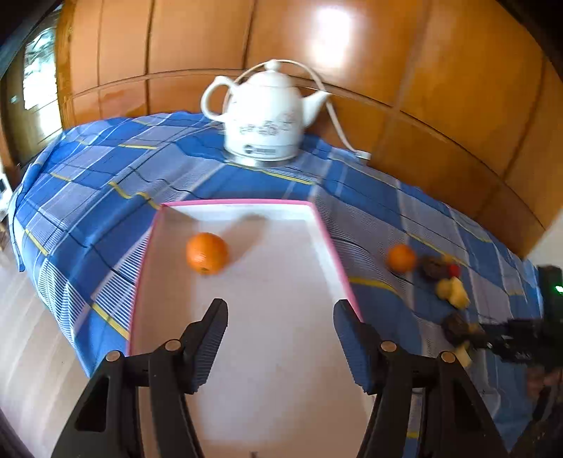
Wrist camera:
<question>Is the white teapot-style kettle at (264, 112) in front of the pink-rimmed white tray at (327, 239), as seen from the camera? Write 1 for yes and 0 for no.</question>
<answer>0</answer>
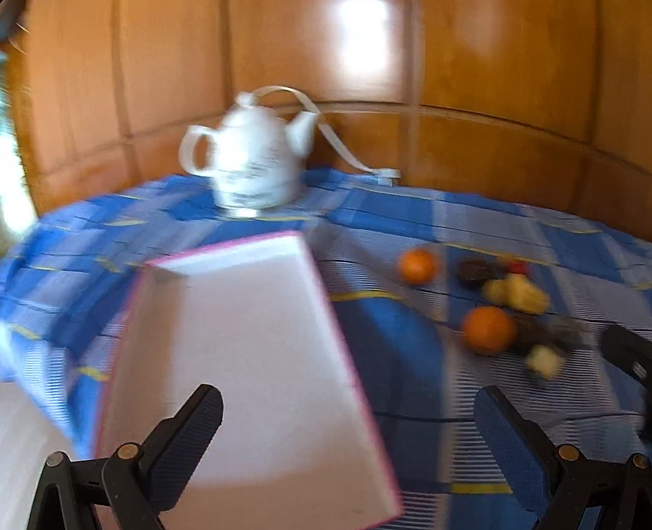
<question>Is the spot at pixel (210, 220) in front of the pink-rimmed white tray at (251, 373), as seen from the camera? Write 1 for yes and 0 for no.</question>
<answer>0</answer>
